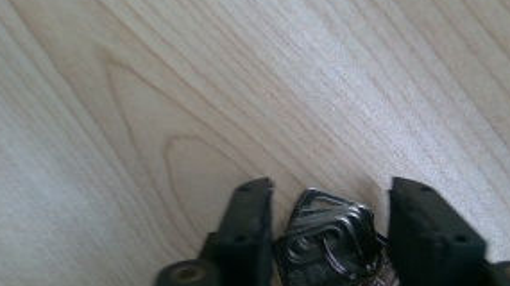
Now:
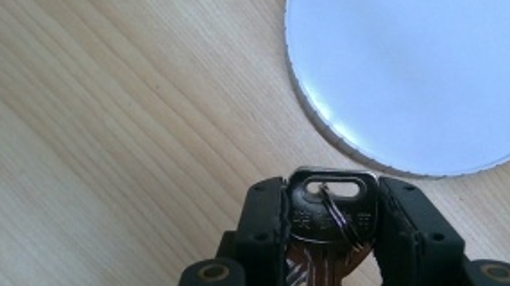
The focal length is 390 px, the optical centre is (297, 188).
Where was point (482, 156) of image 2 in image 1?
out of view
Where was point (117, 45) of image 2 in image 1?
out of view
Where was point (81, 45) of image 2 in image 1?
out of view
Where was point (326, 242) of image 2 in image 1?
moved
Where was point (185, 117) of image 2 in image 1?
out of view
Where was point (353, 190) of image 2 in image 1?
moved
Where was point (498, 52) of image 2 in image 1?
out of view
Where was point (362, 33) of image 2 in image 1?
out of view
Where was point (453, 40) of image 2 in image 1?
out of view
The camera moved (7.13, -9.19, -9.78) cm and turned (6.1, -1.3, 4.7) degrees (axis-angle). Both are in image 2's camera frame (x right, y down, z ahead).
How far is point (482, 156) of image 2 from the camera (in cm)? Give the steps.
Match in image 1: out of view, so can't triangulate
Estimated depth ≈ 21.0 cm
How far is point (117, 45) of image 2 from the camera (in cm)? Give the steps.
Match in image 1: out of view, so can't triangulate
Estimated depth ≈ 22.3 cm
